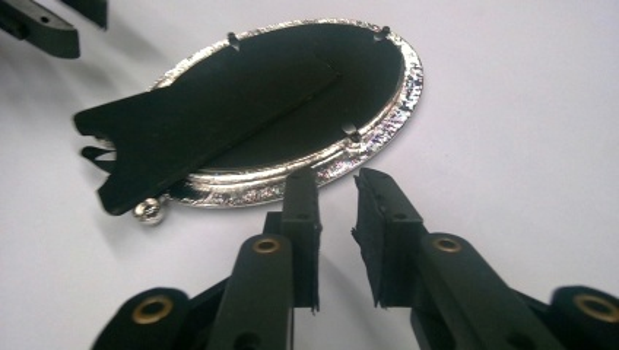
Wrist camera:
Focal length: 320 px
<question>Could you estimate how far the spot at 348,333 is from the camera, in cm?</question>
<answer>It's 11.2 cm away.</answer>
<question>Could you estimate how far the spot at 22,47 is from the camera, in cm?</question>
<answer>It's 21.4 cm away.</answer>
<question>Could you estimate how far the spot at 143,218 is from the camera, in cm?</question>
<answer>It's 13.3 cm away.</answer>
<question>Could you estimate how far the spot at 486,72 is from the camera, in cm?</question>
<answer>It's 19.6 cm away.</answer>
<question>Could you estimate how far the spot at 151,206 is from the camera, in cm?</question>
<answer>It's 13.4 cm away.</answer>
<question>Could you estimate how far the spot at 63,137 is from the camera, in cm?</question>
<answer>It's 16.7 cm away.</answer>
